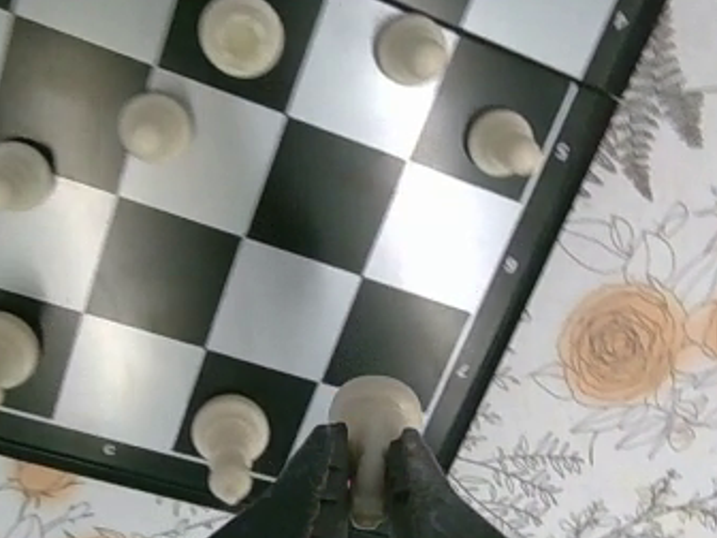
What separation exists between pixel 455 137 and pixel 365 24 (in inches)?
1.35

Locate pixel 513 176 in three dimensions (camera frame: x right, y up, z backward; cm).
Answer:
(3.9, 2.3, -21.1)

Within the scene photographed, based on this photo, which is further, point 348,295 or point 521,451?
point 521,451

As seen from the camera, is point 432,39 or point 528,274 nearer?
point 432,39

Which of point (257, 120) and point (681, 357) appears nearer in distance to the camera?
point (257, 120)

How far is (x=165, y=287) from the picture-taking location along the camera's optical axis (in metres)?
0.209

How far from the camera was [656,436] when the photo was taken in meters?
0.260

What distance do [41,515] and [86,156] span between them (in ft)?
0.371

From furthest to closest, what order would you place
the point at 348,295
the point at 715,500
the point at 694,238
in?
the point at 715,500, the point at 694,238, the point at 348,295

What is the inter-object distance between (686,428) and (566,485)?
42 millimetres

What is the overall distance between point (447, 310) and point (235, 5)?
9.1 cm

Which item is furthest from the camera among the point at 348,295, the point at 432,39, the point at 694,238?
the point at 694,238

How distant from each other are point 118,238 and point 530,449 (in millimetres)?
139

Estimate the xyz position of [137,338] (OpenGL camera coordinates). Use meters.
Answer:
(-0.056, -0.018, -0.212)

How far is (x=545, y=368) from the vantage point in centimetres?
24.8

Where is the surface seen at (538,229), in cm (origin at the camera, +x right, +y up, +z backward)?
(4.7, 1.0, -21.7)

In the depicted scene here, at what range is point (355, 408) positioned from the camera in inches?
6.10

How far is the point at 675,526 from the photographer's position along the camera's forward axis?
0.272 meters

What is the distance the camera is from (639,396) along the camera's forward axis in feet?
0.835

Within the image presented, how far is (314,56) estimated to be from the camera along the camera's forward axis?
0.196 m

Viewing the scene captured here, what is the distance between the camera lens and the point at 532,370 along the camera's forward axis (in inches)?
9.74

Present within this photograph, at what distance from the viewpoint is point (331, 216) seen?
0.209 meters

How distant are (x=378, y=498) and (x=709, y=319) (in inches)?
5.97
